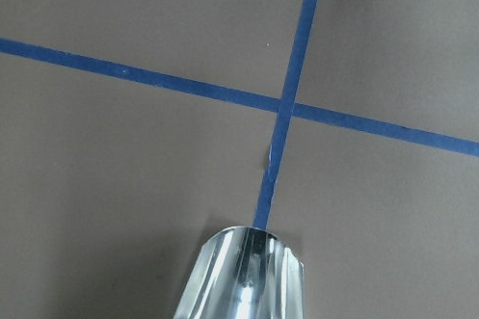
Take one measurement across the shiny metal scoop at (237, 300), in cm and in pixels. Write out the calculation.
Physical size ~ 8.4 cm
Edges: (180, 300), (302, 300)
Apparent size = 302 - 180 = 122 px
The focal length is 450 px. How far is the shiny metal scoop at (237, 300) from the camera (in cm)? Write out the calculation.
Depth = focal length * physical size / apparent size = 450 * 8.4 / 122 = 31.0 cm
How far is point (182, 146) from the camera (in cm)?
32.1
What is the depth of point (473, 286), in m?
0.326
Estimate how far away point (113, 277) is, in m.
0.319
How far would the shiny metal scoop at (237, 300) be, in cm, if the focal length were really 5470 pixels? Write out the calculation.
Depth = focal length * physical size / apparent size = 5470 * 8.4 / 122 = 376.6 cm
